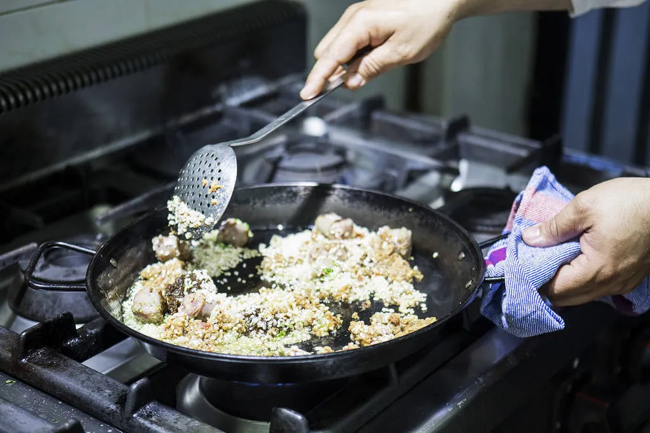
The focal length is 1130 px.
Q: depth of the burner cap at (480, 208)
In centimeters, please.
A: About 119.7 centimeters
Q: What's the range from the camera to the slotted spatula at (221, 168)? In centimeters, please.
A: About 105.1 centimeters
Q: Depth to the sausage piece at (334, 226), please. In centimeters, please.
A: About 112.6 centimeters
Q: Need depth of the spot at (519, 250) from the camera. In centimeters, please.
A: About 101.1 centimeters
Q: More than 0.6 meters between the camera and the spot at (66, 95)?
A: Yes
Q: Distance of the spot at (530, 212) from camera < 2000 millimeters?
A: Yes
